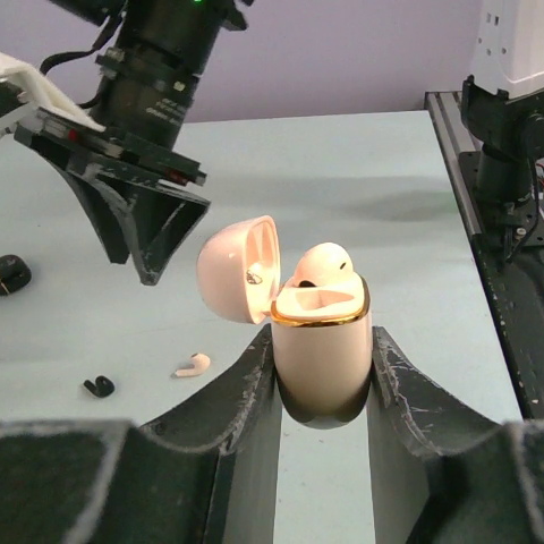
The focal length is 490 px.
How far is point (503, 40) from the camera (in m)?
0.434
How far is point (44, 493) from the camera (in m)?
0.031
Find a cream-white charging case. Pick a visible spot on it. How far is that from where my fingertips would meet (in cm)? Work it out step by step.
Where the fingertips would meet: pixel (329, 335), depth ≈ 14.9 cm
Cream-white charging case: pixel (319, 314), depth ≈ 10.2 cm
Forward = object depth - fingertip depth = 10.2 - 14.9 = -4.7 cm
Right of the fingertips ≈ -0.2 cm
Down from the fingertips ≈ -1.0 cm
Straight-line distance = sqrt(forward^2 + right^2 + down^2) = sqrt((-4.7)^2 + (-0.2)^2 + (-1.0)^2) = 4.8 cm
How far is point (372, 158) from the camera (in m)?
0.683
